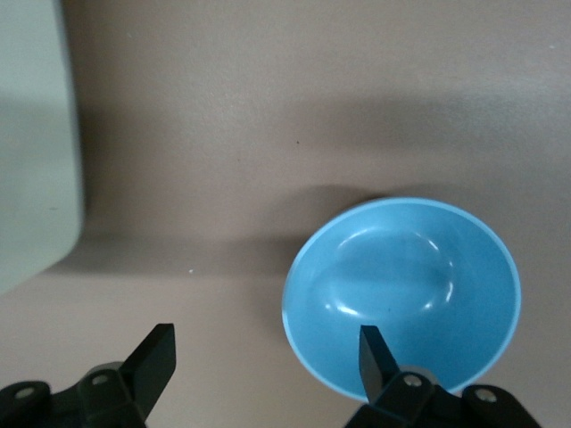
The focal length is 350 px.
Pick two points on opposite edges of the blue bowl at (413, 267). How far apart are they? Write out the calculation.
Physical size ≈ 13.6 cm
Opposite edges: (283, 307), (519, 286)
Size in the image = √((519 - 283)² + (307 - 286)²) = 237 px
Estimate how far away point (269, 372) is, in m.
0.28
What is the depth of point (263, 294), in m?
0.26
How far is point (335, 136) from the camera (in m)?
0.23
